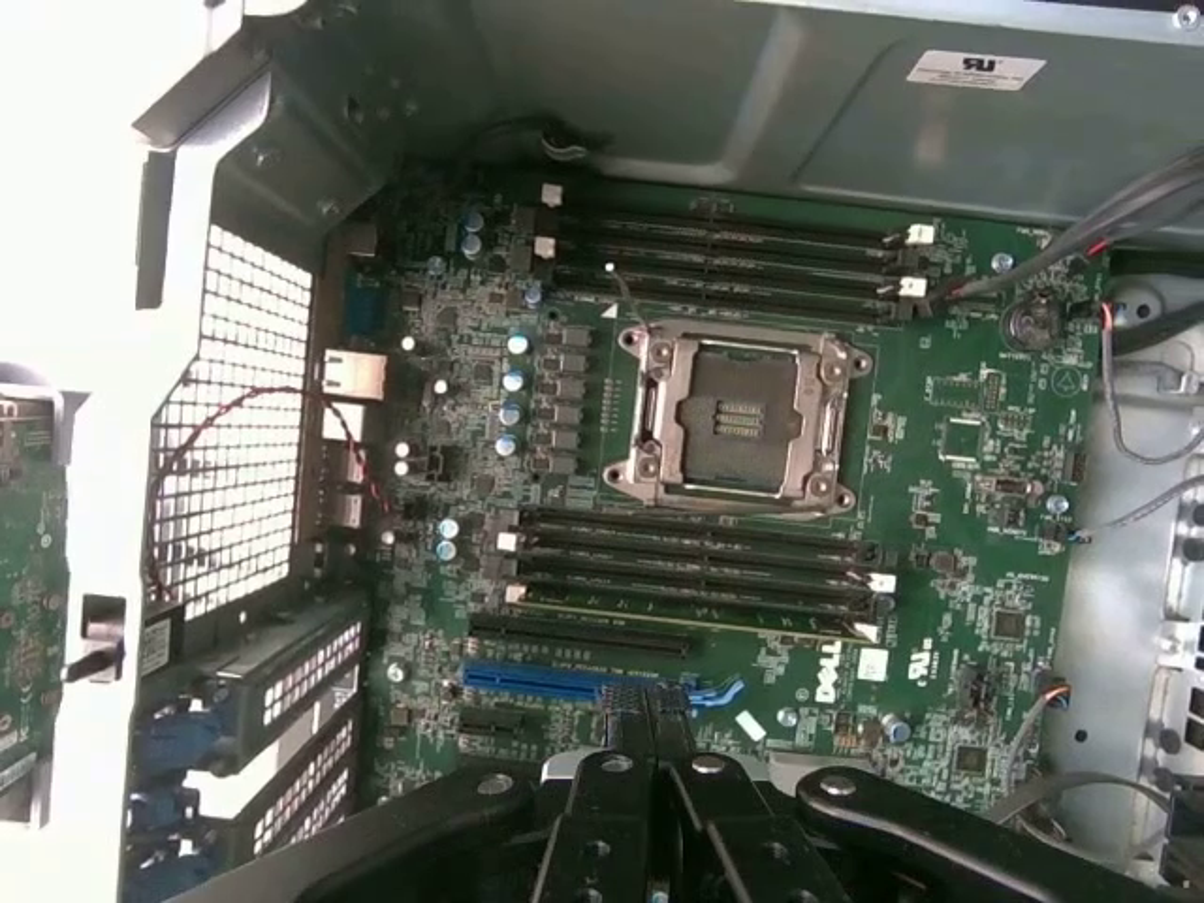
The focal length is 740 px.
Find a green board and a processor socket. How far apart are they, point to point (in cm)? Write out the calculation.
Green board: pixel (967, 422), depth ≈ 30.2 cm
Processor socket: pixel (738, 418), depth ≈ 30.1 cm
Difference in the image plane ≈ 9.4 cm
Depth difference = 30.2 - 30.1 = 0.1 cm
Distance = √(difference in the image plane² + depth difference²) = √(9.4² + 0.1²) = 9.4 cm
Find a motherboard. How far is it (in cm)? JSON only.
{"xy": [691, 446], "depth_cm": 30.2}
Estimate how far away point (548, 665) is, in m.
0.311
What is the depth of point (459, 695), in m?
0.312
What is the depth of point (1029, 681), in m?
0.306
